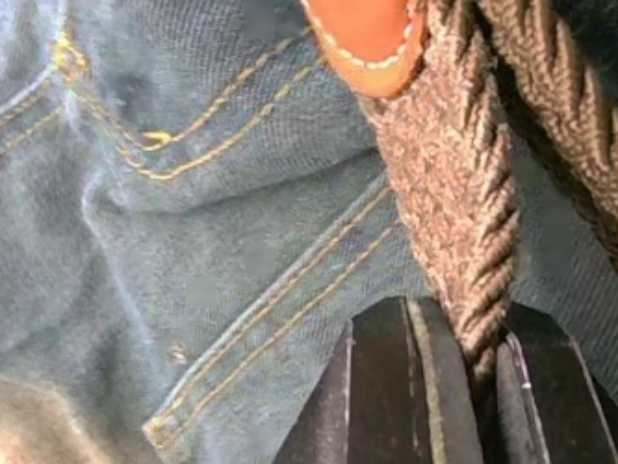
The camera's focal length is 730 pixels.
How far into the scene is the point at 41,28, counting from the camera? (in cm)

15.6 cm

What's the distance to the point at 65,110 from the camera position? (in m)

0.159 m

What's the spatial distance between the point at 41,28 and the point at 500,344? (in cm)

12.1 cm

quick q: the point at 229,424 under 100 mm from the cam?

no

